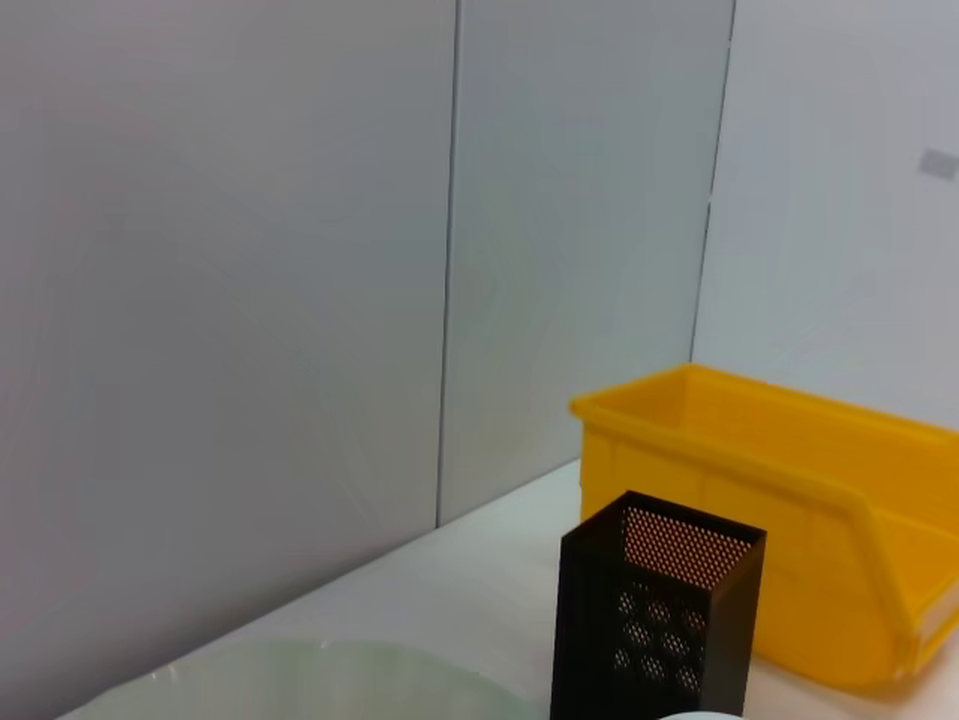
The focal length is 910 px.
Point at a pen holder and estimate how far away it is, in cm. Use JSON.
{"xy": [651, 624], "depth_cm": 39.6}
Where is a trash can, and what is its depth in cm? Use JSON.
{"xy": [779, 512], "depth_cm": 48.8}
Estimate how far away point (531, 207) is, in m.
0.674
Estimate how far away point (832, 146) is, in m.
0.843
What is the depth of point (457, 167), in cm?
60.2
